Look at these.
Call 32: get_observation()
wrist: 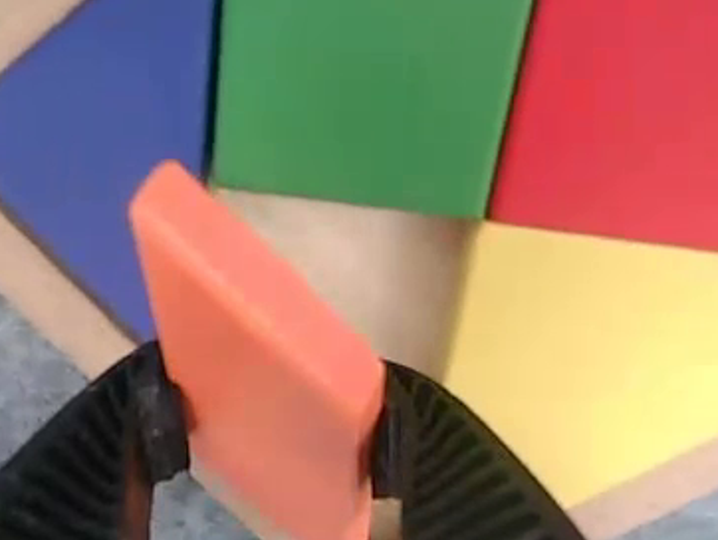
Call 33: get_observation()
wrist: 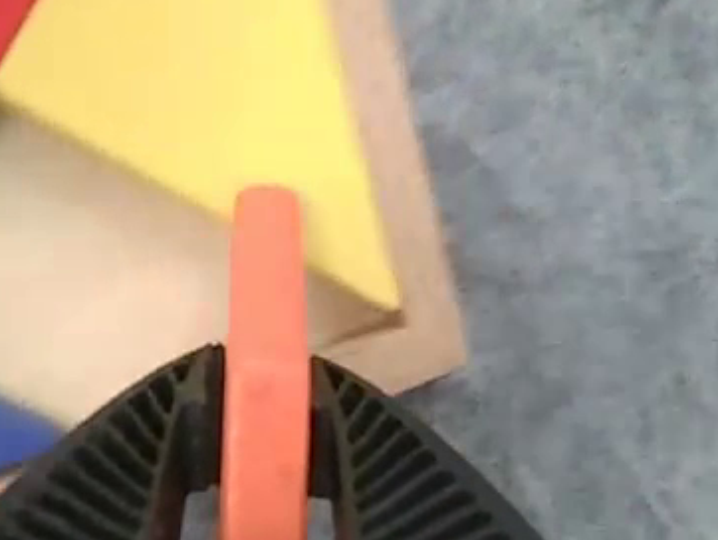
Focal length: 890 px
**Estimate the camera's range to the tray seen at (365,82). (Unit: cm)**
13.5

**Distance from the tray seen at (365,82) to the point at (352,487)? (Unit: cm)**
6.3

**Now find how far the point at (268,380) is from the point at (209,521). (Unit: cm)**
5.2

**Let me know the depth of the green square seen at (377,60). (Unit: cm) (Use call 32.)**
10.6

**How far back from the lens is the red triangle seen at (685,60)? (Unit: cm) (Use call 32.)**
10.6

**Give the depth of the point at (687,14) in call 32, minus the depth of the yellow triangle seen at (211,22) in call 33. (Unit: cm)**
-2.2

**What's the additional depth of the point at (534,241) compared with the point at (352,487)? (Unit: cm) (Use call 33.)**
5.7

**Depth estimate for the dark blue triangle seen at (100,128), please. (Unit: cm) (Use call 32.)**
11.2

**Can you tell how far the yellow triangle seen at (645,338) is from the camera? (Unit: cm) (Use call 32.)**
12.5

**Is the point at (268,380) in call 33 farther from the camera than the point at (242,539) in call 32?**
no

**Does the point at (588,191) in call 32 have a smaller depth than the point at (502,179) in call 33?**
yes

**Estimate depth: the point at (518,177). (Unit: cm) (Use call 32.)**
11.3

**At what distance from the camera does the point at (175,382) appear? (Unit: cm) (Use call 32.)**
11.7

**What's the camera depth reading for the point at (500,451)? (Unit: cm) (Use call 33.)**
16.0

